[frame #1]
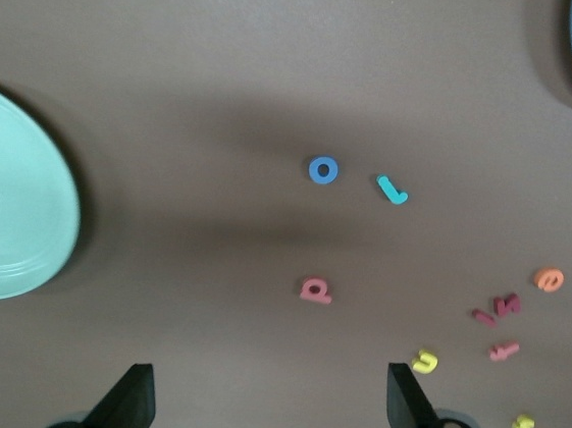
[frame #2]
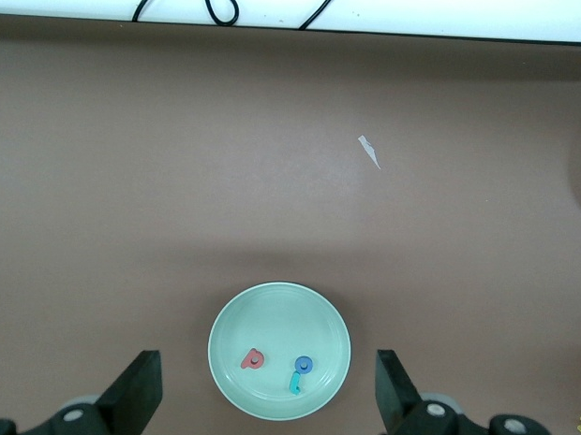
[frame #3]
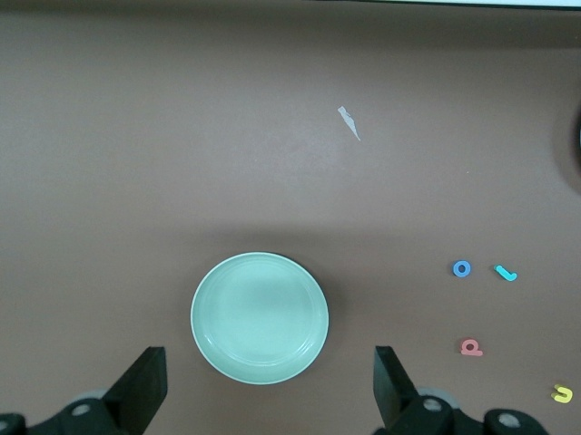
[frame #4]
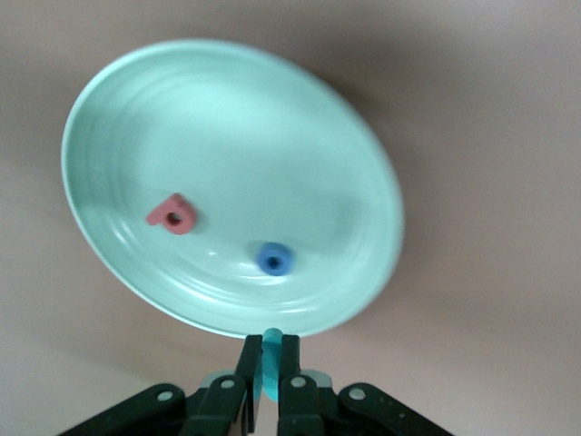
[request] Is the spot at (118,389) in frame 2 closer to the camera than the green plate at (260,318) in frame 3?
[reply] yes
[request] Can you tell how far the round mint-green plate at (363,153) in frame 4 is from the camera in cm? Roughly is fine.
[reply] roughly 18 cm
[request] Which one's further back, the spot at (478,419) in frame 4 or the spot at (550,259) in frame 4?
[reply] the spot at (478,419) in frame 4
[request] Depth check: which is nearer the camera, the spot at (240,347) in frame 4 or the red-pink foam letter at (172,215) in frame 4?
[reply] the red-pink foam letter at (172,215) in frame 4
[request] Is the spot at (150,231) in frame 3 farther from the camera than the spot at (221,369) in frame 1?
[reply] yes
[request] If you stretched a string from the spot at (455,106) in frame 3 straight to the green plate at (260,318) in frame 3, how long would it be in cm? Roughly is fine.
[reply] roughly 41 cm
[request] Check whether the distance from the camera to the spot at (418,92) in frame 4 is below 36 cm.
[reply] yes
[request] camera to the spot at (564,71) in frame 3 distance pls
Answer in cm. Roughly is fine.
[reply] roughly 48 cm
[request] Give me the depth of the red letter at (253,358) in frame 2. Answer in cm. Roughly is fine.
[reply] roughly 52 cm
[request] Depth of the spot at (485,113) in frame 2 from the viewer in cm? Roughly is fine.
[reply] roughly 51 cm
